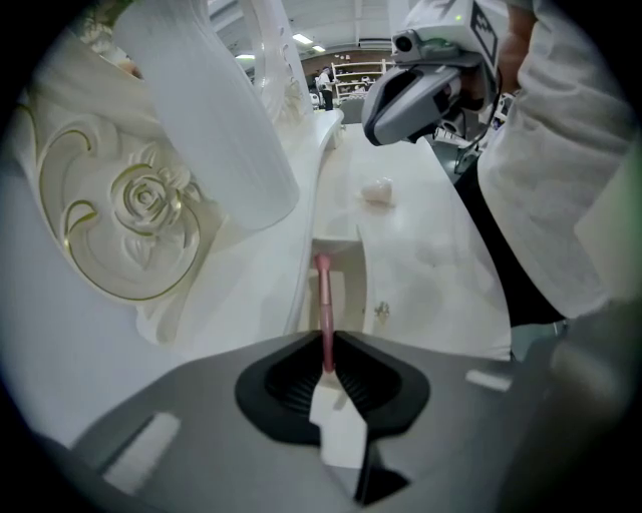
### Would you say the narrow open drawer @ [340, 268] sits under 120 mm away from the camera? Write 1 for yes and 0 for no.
0

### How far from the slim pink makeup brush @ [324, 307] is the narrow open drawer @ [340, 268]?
Around 3.7 in

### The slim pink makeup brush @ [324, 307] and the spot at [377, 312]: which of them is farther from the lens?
The spot at [377, 312]

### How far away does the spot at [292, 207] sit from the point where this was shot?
Around 6.7 in

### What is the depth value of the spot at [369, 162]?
Around 13.7 in

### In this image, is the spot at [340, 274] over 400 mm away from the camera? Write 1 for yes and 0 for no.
0

